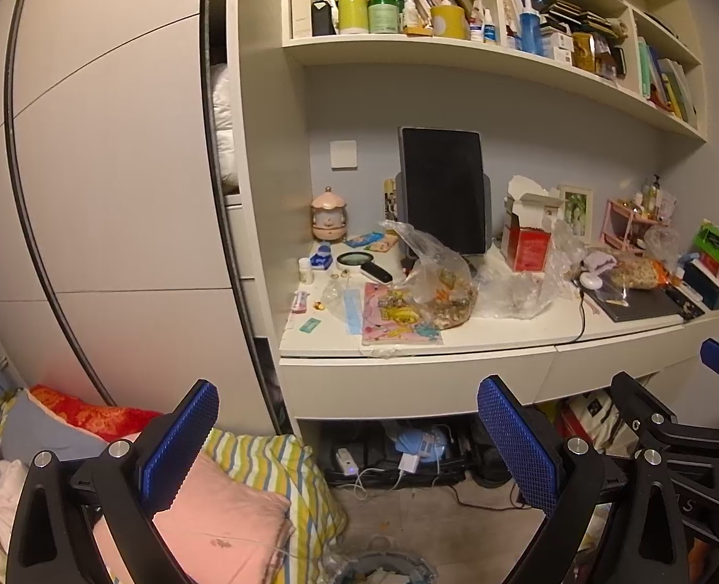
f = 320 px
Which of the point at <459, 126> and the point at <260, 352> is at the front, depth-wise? the point at <260, 352>
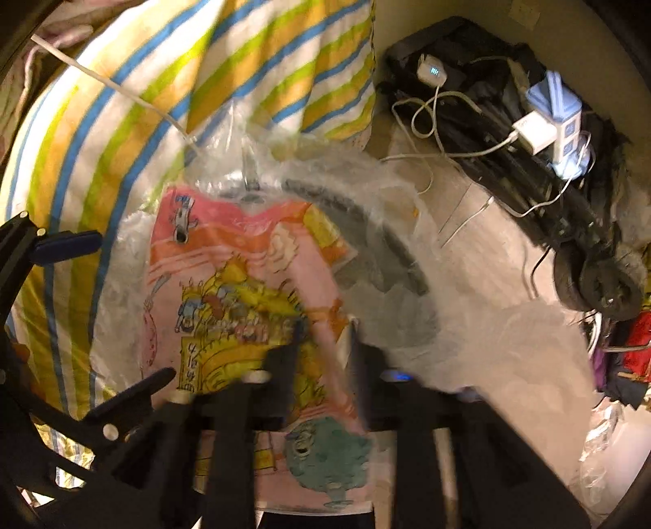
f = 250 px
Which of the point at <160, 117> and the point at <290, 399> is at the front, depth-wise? the point at <290, 399>
